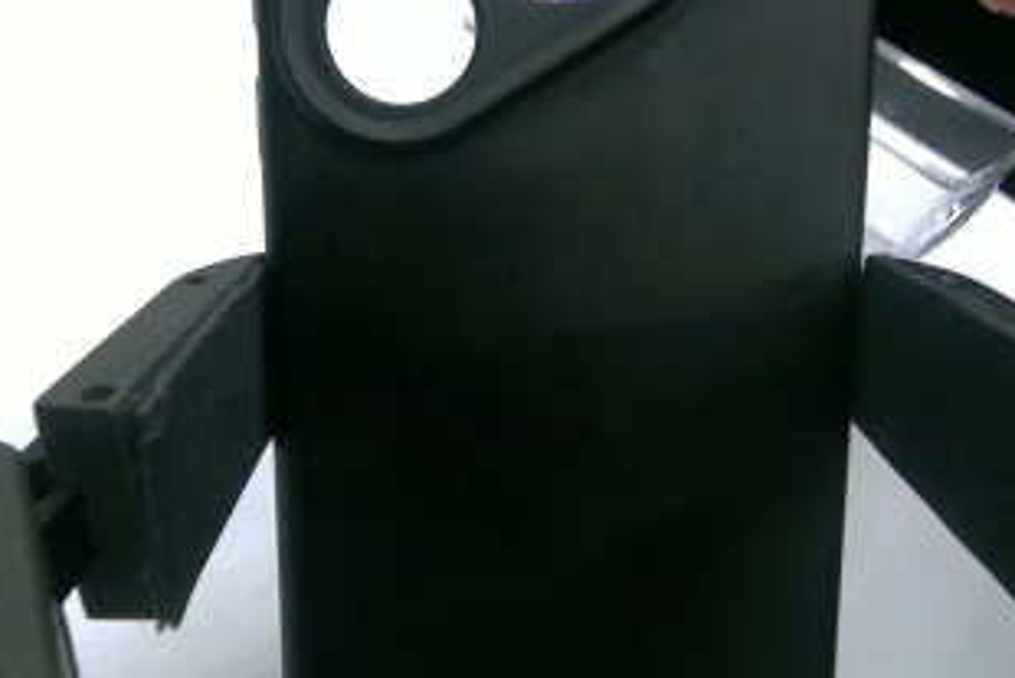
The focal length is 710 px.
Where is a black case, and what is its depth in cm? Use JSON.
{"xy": [561, 240], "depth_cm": 8.6}
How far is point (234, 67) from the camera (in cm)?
30.6
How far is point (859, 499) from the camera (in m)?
0.220
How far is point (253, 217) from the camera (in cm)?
24.3
